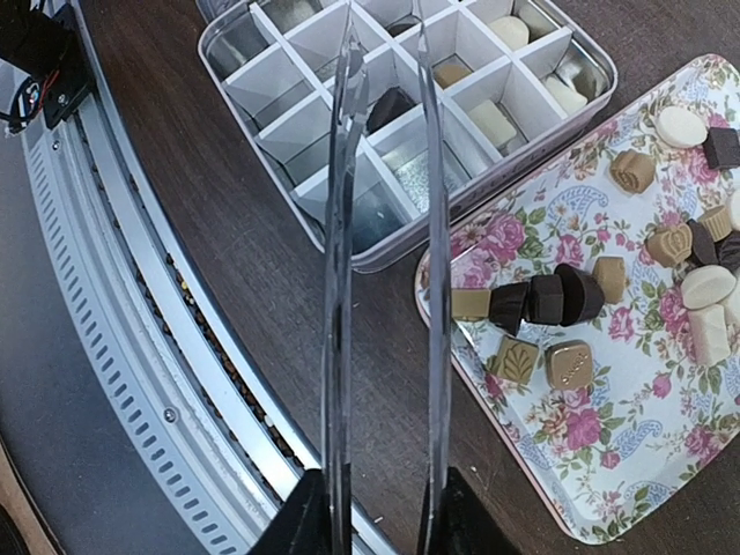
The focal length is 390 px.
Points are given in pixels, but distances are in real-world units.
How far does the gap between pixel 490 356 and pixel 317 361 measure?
10.0cm

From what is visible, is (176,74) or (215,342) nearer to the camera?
(215,342)

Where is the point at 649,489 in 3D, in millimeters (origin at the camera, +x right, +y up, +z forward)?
(172, -135, 179)

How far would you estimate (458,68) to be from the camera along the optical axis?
0.675 feet

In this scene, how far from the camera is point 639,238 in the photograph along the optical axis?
0.196m

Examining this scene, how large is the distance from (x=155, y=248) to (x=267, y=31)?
0.542 ft

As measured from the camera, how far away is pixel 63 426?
0.252 metres

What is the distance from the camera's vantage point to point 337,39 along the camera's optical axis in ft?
0.694

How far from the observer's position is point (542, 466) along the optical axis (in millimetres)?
189

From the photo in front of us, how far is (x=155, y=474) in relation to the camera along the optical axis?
0.235 meters

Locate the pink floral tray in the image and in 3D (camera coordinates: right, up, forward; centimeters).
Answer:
[602, 438], at (13.4, -9.7, 19.1)

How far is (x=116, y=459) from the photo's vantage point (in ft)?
0.789

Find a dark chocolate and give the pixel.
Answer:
[387,111]

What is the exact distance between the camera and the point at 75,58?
0.274m

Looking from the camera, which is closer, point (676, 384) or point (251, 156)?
point (676, 384)

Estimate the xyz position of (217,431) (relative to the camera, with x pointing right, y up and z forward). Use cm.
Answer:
(-10.5, -10.5, 23.3)

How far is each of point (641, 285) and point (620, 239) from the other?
1.16 inches

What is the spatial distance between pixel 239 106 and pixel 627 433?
0.995 feet

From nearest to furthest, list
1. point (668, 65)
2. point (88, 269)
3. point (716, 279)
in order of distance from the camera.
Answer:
point (716, 279) < point (668, 65) < point (88, 269)

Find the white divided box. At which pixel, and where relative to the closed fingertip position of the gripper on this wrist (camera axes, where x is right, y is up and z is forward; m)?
(382, 249), offset (0.001, 0.065, 0.079)
